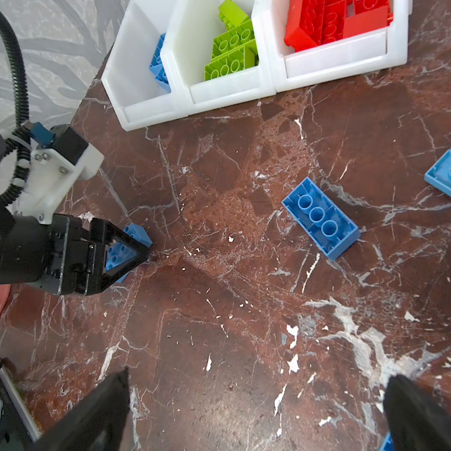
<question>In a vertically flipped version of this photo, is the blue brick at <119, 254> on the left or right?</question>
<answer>left</answer>
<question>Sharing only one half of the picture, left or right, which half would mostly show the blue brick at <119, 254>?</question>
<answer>left</answer>
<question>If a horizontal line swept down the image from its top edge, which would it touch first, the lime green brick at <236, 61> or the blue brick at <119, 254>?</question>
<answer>the lime green brick</answer>
